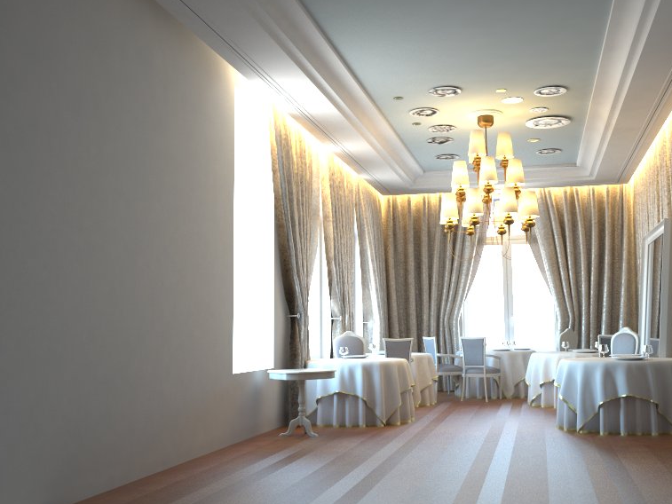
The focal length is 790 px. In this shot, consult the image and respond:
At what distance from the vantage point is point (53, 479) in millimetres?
5593

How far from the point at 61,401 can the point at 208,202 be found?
309 cm

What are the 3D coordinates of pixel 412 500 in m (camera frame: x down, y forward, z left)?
(1.78, 5.63, -0.55)

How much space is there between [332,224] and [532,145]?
369cm

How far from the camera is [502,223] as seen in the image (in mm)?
11512

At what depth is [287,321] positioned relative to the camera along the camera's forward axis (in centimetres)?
1073

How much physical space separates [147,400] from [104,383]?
2.41 feet

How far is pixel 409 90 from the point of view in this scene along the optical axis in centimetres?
1015

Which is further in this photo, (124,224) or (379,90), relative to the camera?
(379,90)

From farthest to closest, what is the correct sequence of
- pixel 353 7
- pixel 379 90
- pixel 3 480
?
pixel 379 90
pixel 353 7
pixel 3 480

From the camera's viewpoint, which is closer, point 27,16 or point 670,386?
point 27,16

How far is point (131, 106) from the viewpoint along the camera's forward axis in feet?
22.4

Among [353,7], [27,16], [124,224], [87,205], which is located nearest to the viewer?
[27,16]

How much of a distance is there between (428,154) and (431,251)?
3055mm

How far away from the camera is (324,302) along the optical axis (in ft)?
42.6

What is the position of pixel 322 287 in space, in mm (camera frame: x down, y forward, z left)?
(577, 13016, 216)

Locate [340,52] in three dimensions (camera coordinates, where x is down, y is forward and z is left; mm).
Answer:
(-2231, 8799, -51)

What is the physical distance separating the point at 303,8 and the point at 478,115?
4.37 meters

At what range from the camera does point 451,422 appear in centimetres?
1036

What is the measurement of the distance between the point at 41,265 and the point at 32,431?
1.12 meters

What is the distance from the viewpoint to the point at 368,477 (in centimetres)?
655

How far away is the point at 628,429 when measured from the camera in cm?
892

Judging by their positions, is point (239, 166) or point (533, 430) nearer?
point (533, 430)
